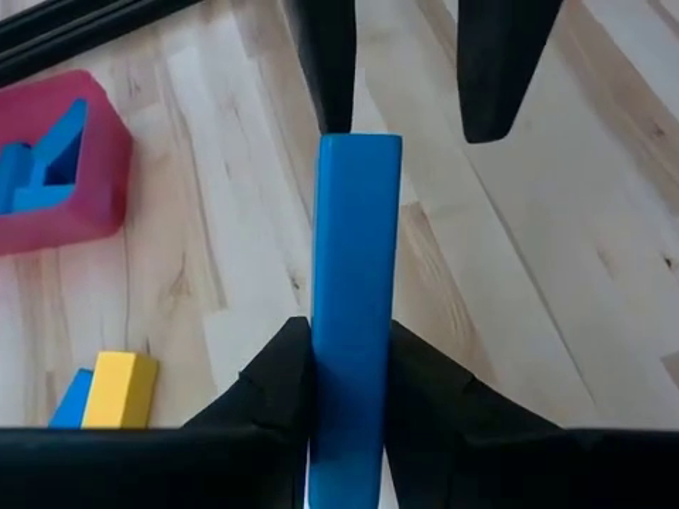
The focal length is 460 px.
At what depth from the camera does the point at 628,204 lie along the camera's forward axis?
0.31 meters

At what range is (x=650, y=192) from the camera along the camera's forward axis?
12.30 inches

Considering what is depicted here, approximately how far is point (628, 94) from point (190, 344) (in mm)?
361

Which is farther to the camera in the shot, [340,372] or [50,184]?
[50,184]

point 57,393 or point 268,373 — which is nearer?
point 268,373

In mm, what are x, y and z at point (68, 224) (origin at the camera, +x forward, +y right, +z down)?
(334, -208, -23)

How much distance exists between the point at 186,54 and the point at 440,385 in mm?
456

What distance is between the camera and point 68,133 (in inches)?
13.99

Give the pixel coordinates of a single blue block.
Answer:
(354, 297)

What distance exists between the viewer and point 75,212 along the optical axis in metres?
0.32

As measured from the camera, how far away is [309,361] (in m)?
0.08

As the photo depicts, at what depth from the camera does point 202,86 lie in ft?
1.37

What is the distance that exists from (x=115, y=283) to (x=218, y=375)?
121mm

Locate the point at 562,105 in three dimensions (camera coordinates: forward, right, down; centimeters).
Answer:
(34.7, 16.1, -10.9)

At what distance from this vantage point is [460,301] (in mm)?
304

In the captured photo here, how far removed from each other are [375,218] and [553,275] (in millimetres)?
251

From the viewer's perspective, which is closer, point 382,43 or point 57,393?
point 57,393

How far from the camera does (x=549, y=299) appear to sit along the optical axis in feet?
0.97
